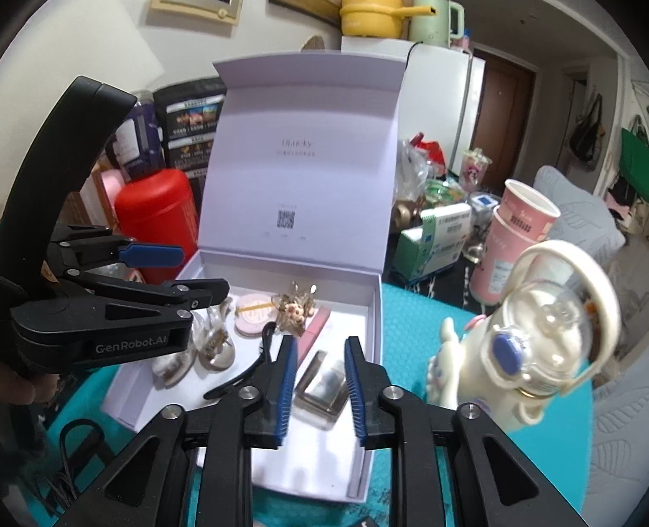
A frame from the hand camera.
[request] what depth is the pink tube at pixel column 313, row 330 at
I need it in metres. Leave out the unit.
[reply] 0.261
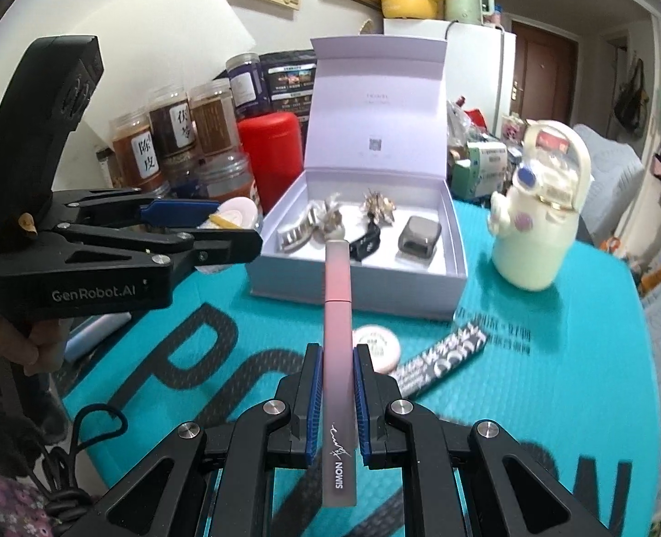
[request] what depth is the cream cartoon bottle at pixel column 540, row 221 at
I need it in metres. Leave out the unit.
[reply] 0.223
